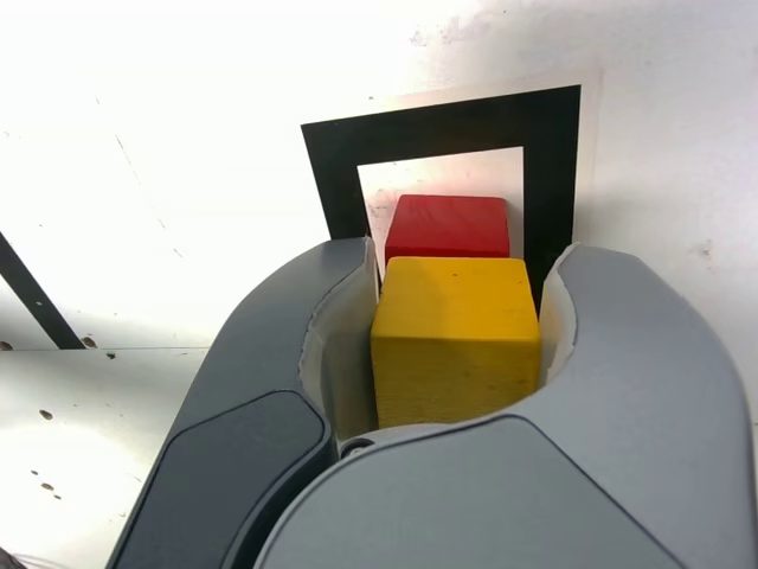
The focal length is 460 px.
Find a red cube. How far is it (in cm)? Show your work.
Pixel: (448, 225)
Endpoints: (389, 230), (507, 223)
Span in the image = sqrt((507 - 389)^2 + (230 - 223)^2) = 118 px
Actual span ≈ 4.1 cm
Distance from the camera = focal length * actual span / span in the image = 460 * 4.1 / 118 = 16.0 cm
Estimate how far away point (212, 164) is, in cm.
18.8
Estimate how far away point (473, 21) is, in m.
0.144
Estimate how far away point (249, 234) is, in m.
0.205
